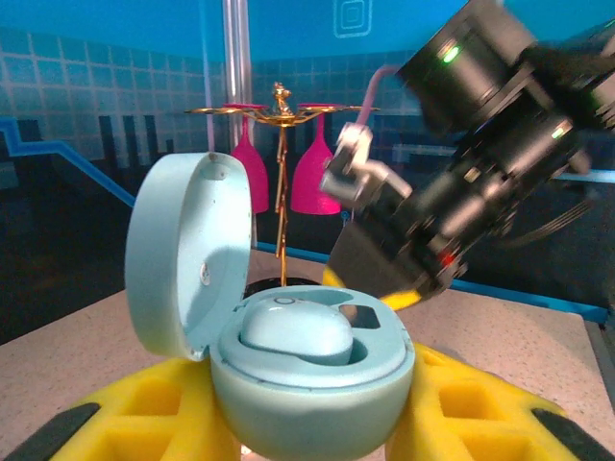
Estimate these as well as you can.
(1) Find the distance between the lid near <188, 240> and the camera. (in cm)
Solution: 7.6 cm
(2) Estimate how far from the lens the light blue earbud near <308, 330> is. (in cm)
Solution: 6.6 cm
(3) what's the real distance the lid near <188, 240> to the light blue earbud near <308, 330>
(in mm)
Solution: 30 mm
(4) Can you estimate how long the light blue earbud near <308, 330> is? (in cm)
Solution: 2.0 cm
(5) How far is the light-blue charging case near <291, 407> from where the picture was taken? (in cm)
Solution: 5.6 cm
